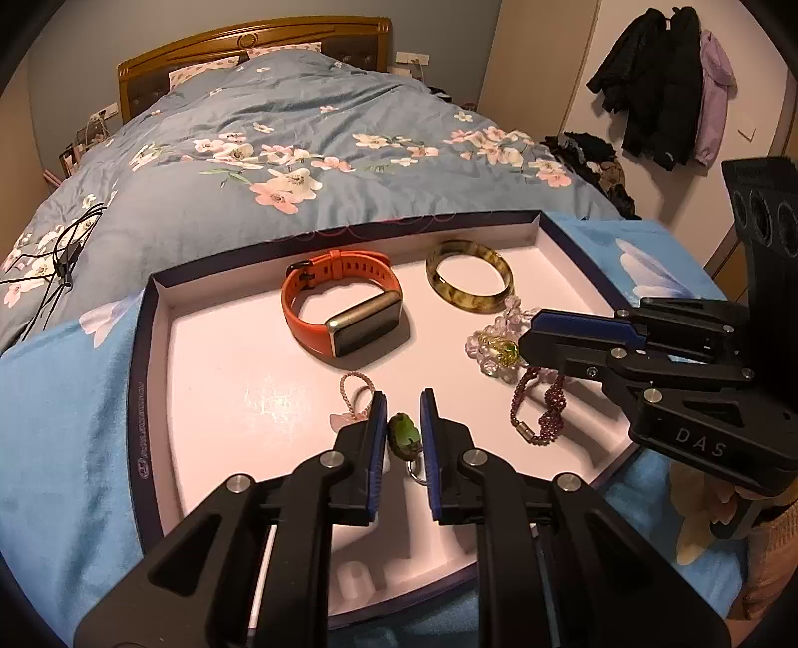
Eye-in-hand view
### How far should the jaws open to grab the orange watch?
In reality, the orange watch is 6.4 cm wide.

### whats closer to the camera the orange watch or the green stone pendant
Measured from the camera, the closer of the orange watch and the green stone pendant is the green stone pendant.

